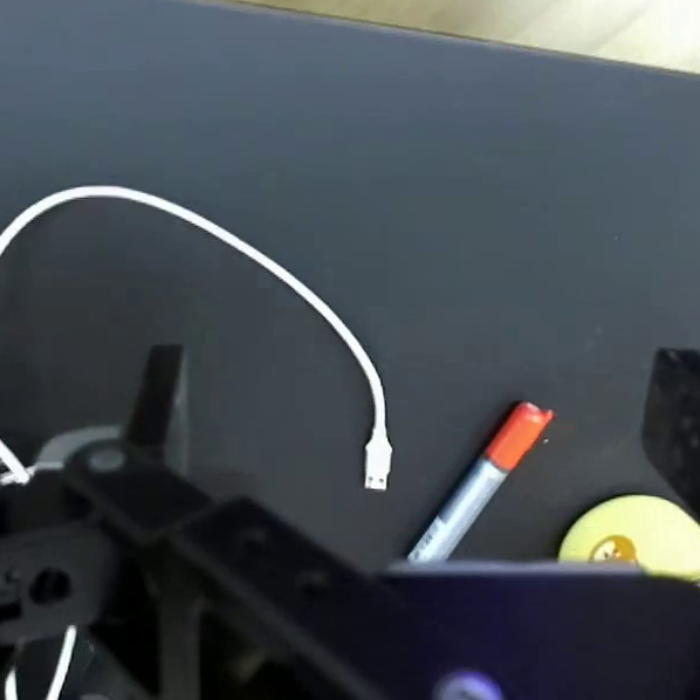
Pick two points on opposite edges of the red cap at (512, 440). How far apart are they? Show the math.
True span ≈ 4.0 cm
Endpoints: (495, 465), (537, 407)
Span in pixels = √((537 - 495)² + (465 - 407)²) = 72 px
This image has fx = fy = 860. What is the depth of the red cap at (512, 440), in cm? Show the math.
Distance from the camera = focal length × true span / span in pixels = 860 × 4.0 / 72 = 47.8 cm
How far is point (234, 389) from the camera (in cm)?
46.9
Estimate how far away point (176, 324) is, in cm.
45.5
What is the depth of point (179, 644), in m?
0.10
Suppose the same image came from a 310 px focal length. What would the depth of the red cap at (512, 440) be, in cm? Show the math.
Distance from the camera = focal length × true span / span in pixels = 310 × 4.0 / 72 = 17.2 cm
